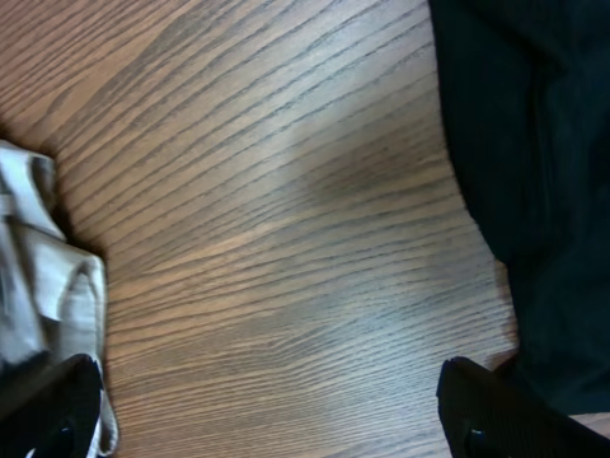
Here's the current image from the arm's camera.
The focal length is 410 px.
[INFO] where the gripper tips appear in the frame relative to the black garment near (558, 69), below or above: below
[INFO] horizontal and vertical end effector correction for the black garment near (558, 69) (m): 0.109 right, 0.061 up
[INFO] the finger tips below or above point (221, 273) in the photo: below
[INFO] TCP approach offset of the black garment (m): 0.095
